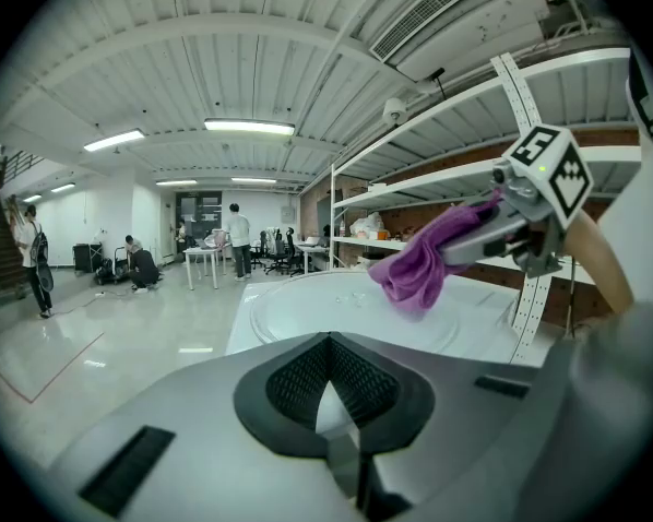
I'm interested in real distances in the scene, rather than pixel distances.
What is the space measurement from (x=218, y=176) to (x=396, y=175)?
4672 millimetres

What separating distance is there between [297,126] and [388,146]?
73.26 inches

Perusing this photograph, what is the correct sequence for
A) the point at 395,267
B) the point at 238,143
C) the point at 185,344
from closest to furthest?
the point at 395,267, the point at 185,344, the point at 238,143

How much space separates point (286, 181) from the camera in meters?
4.984

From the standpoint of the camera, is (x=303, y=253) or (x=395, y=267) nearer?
(x=395, y=267)

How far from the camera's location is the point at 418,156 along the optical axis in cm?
131.5

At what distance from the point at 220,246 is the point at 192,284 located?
3.456 feet

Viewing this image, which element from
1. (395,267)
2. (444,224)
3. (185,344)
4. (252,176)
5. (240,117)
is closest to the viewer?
(444,224)

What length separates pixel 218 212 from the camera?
506.6 centimetres

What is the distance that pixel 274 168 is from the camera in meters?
4.249

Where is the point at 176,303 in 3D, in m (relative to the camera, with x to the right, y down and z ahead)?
(-2.463, 0.716, 2.130)

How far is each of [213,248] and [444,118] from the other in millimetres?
4042

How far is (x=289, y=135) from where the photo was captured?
8.089 ft

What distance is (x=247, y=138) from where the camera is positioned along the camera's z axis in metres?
2.327

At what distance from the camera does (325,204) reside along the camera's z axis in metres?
3.078

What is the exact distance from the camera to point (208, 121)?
4.672 feet

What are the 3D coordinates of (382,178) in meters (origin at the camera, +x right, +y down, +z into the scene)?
(0.759, -1.108, 2.009)

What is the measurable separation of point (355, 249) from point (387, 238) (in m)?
1.347

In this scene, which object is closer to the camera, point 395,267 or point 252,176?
point 395,267

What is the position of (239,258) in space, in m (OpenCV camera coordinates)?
(-1.965, -0.052, 3.488)

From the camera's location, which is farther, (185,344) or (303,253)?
(303,253)

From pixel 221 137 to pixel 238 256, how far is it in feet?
8.019

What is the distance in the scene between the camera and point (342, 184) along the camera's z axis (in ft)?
10.384
